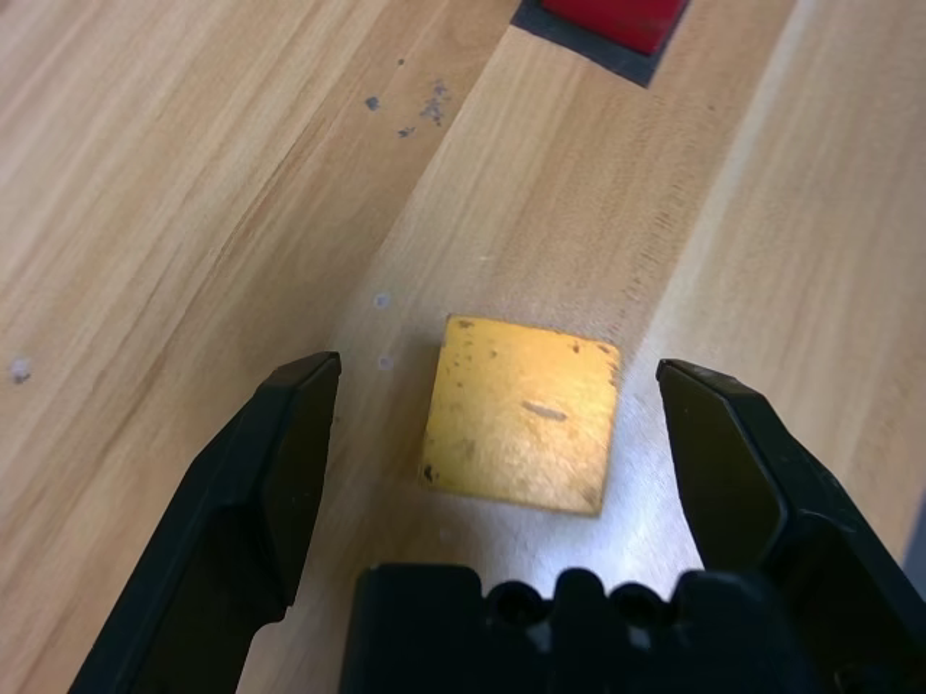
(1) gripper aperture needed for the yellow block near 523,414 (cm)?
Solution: about 3.8 cm
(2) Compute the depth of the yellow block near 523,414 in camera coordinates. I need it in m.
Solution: about 0.120 m
